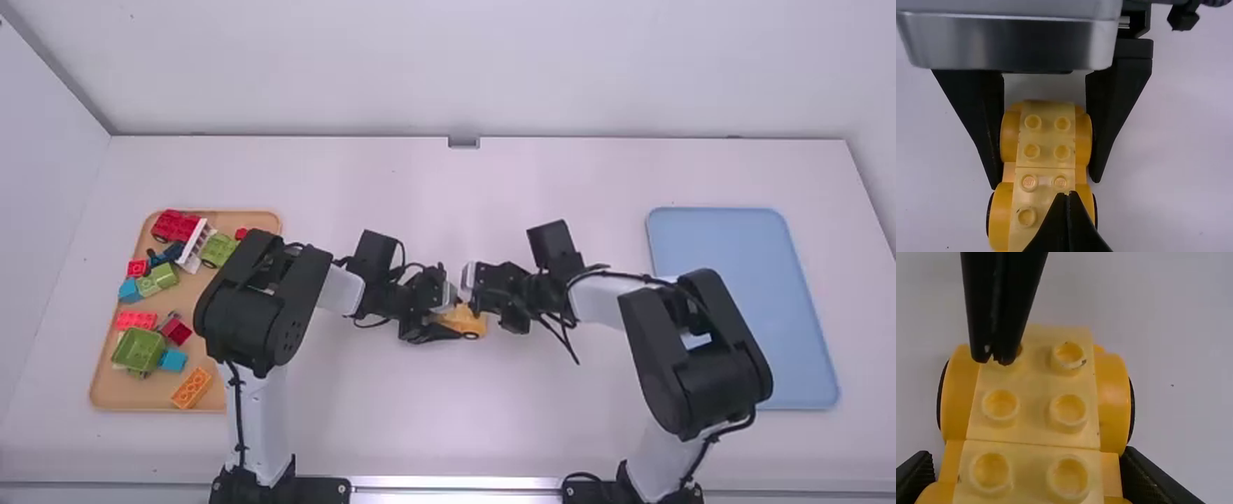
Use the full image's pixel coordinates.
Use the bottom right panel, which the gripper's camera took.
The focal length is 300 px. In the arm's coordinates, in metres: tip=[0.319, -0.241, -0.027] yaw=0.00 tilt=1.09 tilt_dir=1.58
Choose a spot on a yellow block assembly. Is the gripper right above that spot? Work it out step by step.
Yellow block assembly: pixel (1033, 425)
Going straight down, the gripper lands at: (1024, 466)
Offset right in the picture ≈ 0.003 m
Offset up in the picture ≈ 0.002 m
Picture right, in the arm's axes = (cos(yaw), sin(yaw)) = (cos(0.00), sin(0.00)) = (1.000, 0.000)
Picture up, in the arm's axes = (-sin(yaw), cos(yaw)) = (0.000, 1.000)
Move = offset right × picture right + offset up × picture up = 0.003 × (1.000, 0.000) + 0.002 × (0.000, 1.000) = (0.003, 0.002) m
Goal = tip + move = (0.319, -0.241) + (0.003, 0.002) = (0.322, -0.239) m
Length of the move = √(0.003² + 0.002²) = 0.004 m
Lined up (within 0.02 m)? 0.004 < 0.02, so yes
